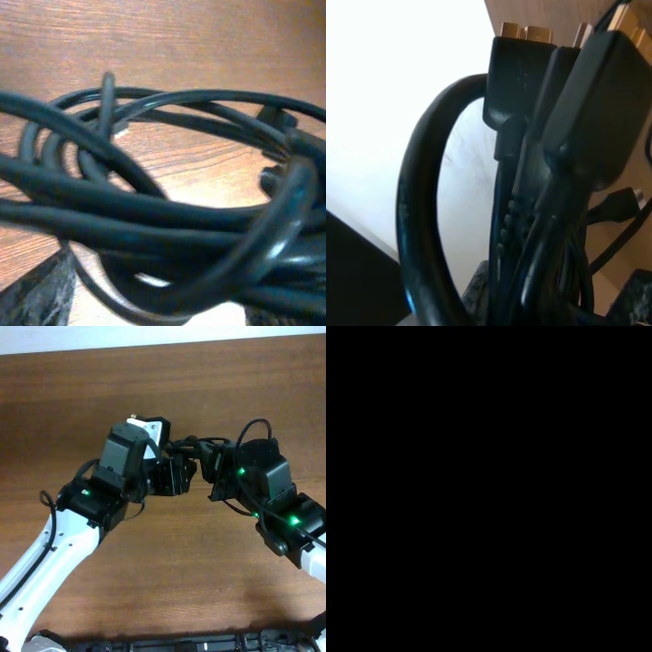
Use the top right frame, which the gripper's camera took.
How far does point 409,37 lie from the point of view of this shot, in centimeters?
47.0
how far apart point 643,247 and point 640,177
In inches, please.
7.8
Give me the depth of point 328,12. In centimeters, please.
40.5
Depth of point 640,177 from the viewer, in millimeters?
427
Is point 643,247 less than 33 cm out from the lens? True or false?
false
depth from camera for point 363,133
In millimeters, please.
516
